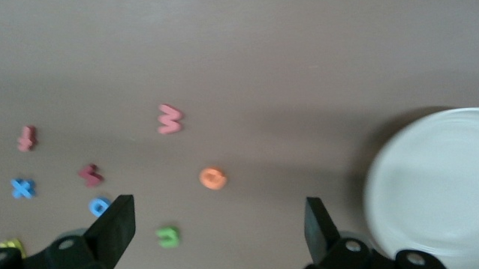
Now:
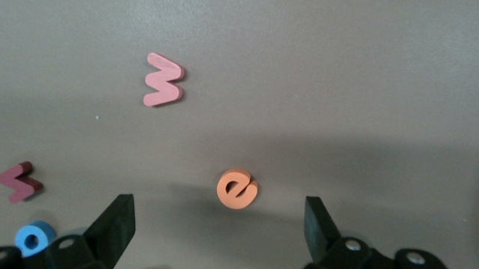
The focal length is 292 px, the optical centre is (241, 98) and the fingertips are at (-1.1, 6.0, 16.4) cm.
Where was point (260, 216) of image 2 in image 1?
[229, 193]
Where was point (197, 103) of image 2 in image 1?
[190, 132]
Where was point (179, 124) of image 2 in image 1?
[180, 143]
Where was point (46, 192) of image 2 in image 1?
[105, 181]
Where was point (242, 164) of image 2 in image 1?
[218, 165]
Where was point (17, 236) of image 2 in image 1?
[91, 205]
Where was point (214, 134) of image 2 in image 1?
[200, 148]
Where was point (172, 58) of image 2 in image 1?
[174, 106]
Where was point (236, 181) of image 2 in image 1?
[214, 174]
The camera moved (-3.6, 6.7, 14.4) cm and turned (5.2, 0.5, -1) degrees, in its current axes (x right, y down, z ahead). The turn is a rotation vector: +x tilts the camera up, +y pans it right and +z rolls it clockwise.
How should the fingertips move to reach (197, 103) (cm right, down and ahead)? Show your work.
In image 1: (190, 132)
Lens distortion: small
Corrected for the turn = (190, 132) rotated by (-5.2, -0.5, 1) degrees = (186, 158)
Disparity in y = 158 - 103 = 55 px
Pixels from centre = 158 - 98 = 60 px
Depth = (focal length · move down - pixels from centre · move ahead) / disparity = (292 · 6.7 - 60 · 14.4) / 55 = (1956.4 - 864) / 55 = 1092.4 / 55 = 19.9 cm
Right of the camera = (x - centre x) · depth / focal length = (197 - 241) · 19.9 / 292 = -3.0 cm
Down from the camera = (y - centre y) · depth / focal length = (103 - 98) · 19.9 / 292 = 0.3 cm
Offset = (right, down, depth) - fingertips = (-3.0, 0.3, 19.9) - (-1.1, 6.0, 16.4) = (-1.9, -5.7, 3.5) cm
Between the fingers? no
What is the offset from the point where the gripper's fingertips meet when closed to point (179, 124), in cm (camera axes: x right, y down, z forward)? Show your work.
In image 1: (180, 143)
Lens distortion: small
Corrected for the turn = (180, 143) rotated by (-5.2, -0.5, 1) degrees = (175, 170)
Disparity in y = 170 - 124 = 46 px
Pixels from centre = 170 - 98 = 72 px
Depth = (focal length · move down - pixels from centre · move ahead) / disparity = (292 · 6.7 - 72 · 14.4) / 46 = (1956.4 - 1036.8) / 46 = 919.6 / 46 = 20.0 cm
Right of the camera = (x - centre x) · depth / focal length = (179 - 241) · 20.0 / 292 = -4.2 cm
Down from the camera = (y - centre y) · depth / focal length = (124 - 98) · 20.0 / 292 = 1.8 cm
Offset = (right, down, depth) - fingertips = (-4.2, 1.8, 20.0) - (-1.1, 6.0, 16.4) = (-3.1, -4.2, 3.6) cm
Between the fingers? no
